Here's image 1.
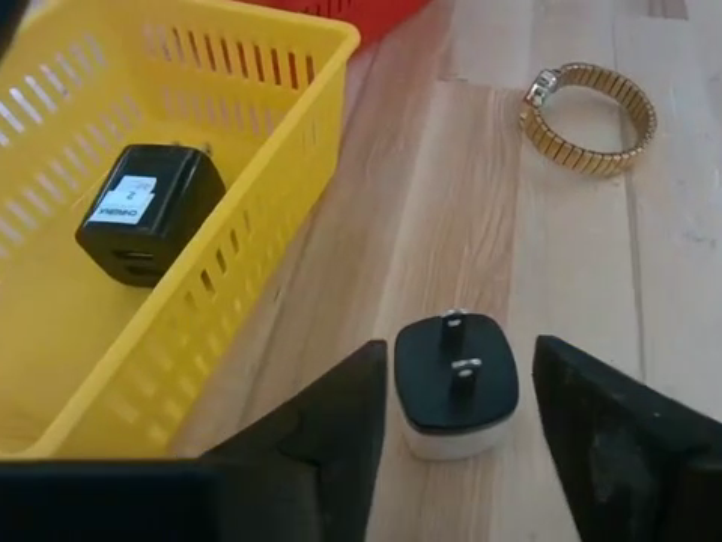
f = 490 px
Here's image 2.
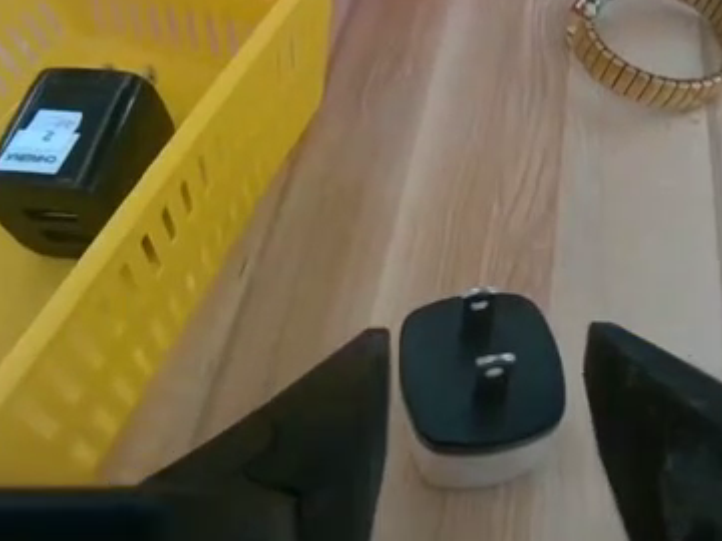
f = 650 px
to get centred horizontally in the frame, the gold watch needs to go left.
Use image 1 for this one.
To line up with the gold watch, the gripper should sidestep right.
